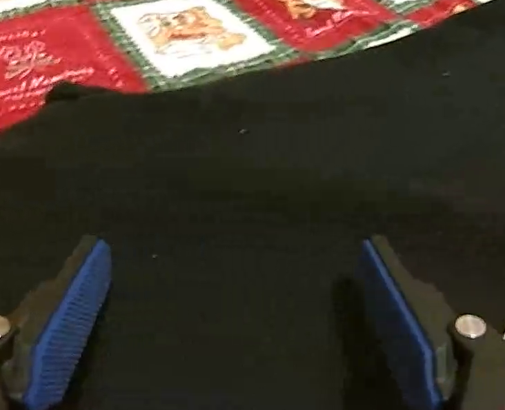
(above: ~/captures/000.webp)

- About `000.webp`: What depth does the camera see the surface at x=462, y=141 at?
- Roughly 17.6cm.
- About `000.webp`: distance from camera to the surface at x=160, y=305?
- It's roughly 11.5cm from the lens.
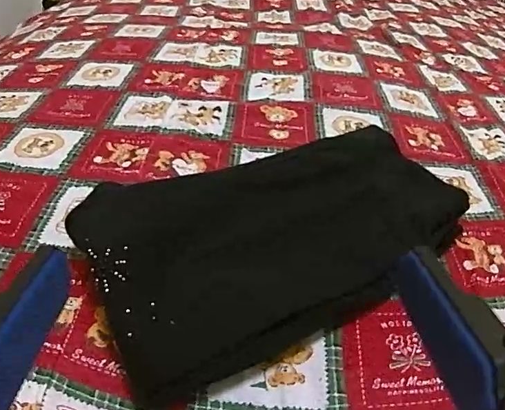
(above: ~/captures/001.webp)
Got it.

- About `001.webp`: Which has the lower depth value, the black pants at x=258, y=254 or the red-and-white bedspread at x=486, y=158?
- Pretty sure it's the black pants.
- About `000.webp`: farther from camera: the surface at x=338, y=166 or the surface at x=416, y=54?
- That's the surface at x=416, y=54.
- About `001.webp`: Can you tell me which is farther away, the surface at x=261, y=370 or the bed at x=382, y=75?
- The bed at x=382, y=75 is more distant.
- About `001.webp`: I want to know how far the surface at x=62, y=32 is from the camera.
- It's roughly 67.5cm from the lens.
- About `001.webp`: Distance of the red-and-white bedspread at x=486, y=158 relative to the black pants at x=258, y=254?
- Straight line: 33.4cm.
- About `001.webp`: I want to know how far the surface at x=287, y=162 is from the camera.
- About 35.2cm.
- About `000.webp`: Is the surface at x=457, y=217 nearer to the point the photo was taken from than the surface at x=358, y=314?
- nope
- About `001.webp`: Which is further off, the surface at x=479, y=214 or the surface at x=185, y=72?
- The farther one is the surface at x=185, y=72.
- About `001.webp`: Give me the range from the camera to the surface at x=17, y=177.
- Looks like 36.0cm.
